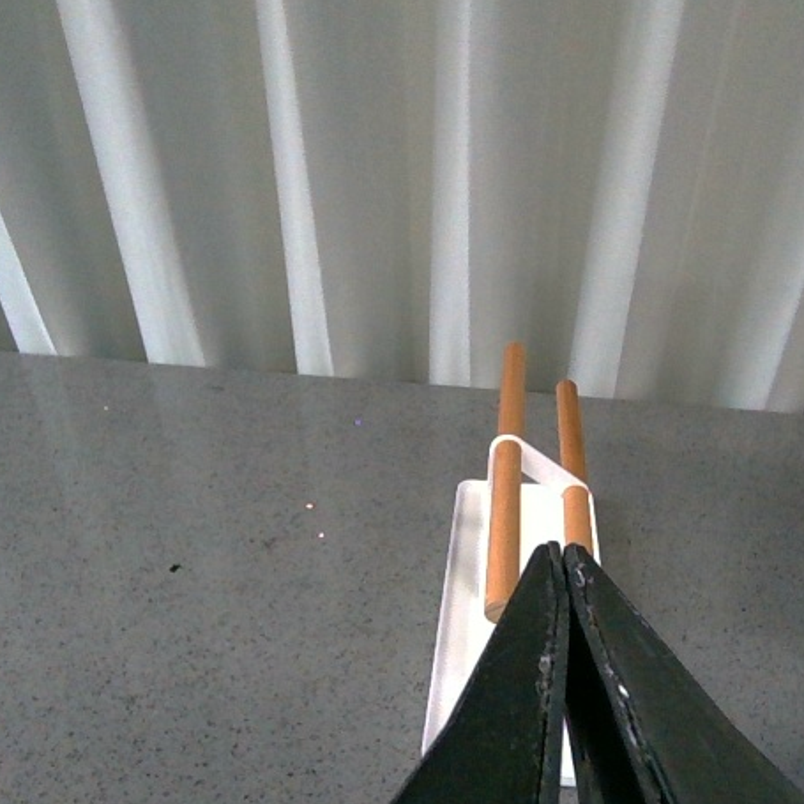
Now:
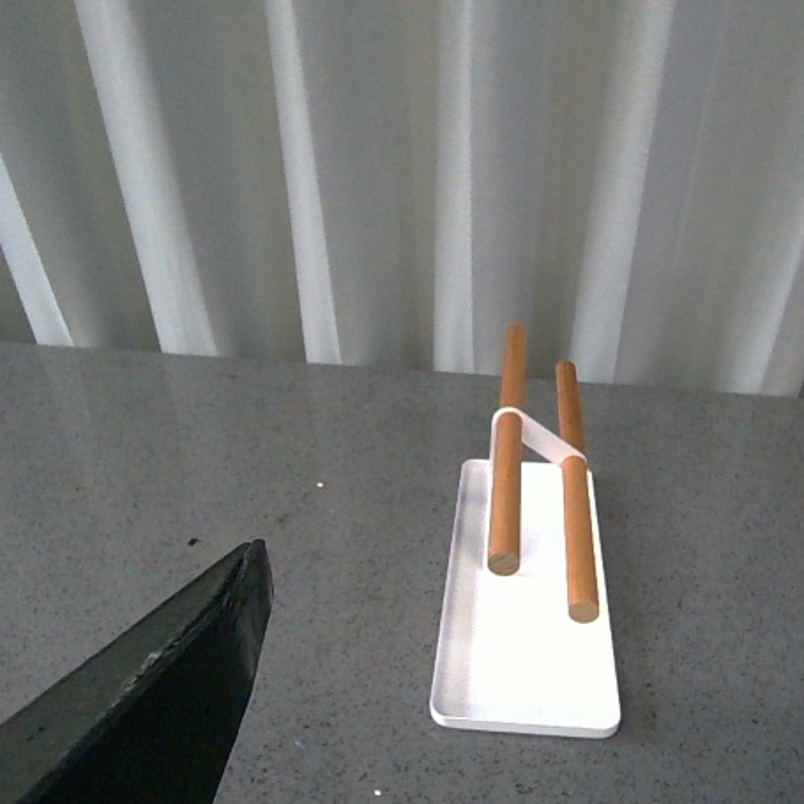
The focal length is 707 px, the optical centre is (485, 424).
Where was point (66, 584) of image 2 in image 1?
[39, 613]
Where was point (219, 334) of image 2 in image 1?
[207, 344]
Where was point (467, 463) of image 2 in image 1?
[463, 484]
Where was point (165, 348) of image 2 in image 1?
[151, 358]
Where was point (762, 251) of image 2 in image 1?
[769, 264]
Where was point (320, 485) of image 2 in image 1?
[310, 506]
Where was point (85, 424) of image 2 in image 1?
[66, 439]
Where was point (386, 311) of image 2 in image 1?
[380, 322]
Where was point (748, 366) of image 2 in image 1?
[753, 381]
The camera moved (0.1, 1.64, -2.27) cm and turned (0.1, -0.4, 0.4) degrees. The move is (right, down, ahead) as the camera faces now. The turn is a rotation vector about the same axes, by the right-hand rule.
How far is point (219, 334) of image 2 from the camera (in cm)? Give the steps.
Match in image 1: (207, 344)
Lens distortion: small
With the camera's turn undone = (207, 344) rotated by (-0.1, 0.4, -0.4) degrees = (212, 347)
Disparity in y = 347 − 334 = 13 px
Pixels from centre = 347 − 424 = -77 px
Depth = (focal length × move down − pixels from centre × move ahead) ÷ disparity = (707 × 1.64 − (-77) × (-2.27)) ÷ 13 = (1159.48 − 174.79) ÷ 13 = 984.69 ÷ 13 = 75.7 cm
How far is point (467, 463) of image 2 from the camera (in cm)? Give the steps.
Match in image 1: (463, 484)
Lens distortion: small
With the camera's turn undone = (463, 484) rotated by (-0.1, 0.4, -0.4) degrees = (468, 485)
Disparity in y = 485 − 463 = 22 px
Pixels from centre = 485 − 424 = 61 px
Depth = (focal length × move down − pixels from centre × move ahead) ÷ disparity = (707 × 1.64 − 61 × (-2.27)) ÷ 22 = (1159.48 − (-138.47)) ÷ 22 = 1297.95 ÷ 22 = 59.0 cm
